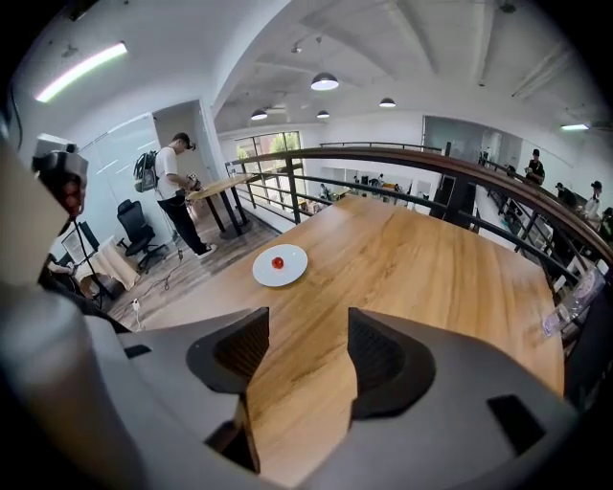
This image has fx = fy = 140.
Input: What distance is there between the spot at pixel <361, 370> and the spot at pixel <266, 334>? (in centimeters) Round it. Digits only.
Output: 6
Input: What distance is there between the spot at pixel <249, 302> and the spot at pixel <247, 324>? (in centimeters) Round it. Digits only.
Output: 27
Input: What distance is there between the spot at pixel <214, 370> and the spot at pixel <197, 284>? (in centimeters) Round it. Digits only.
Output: 188
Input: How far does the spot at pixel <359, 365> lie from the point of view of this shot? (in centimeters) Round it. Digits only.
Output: 7
